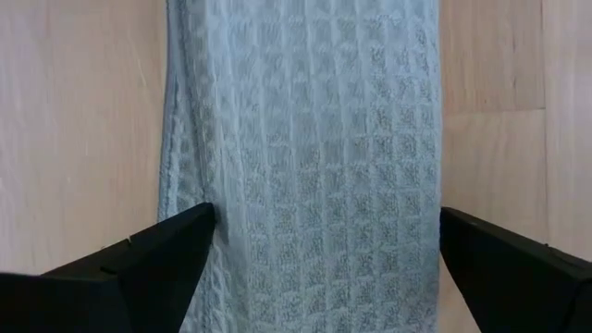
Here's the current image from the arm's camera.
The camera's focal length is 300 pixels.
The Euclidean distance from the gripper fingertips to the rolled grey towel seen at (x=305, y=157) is 0.03 m.
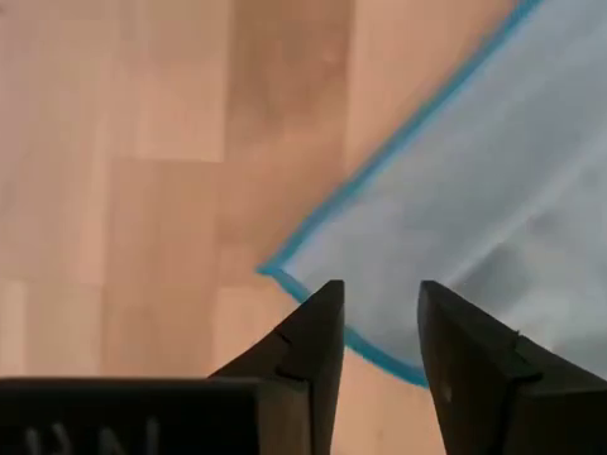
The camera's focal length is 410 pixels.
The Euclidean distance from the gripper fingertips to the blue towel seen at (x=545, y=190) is 0.08 m.
